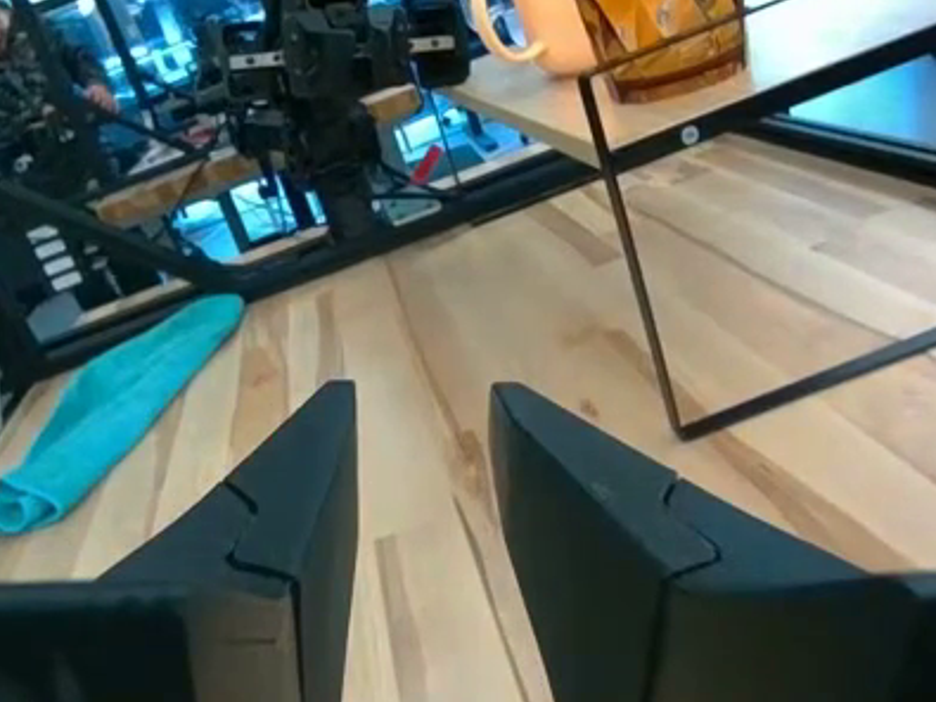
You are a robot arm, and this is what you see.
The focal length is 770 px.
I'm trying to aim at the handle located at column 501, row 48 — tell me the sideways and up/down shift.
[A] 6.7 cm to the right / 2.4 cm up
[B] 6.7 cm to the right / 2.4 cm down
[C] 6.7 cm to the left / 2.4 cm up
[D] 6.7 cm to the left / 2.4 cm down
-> [A] 6.7 cm to the right / 2.4 cm up
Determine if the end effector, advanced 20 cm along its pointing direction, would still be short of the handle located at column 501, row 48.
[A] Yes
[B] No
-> [A] Yes
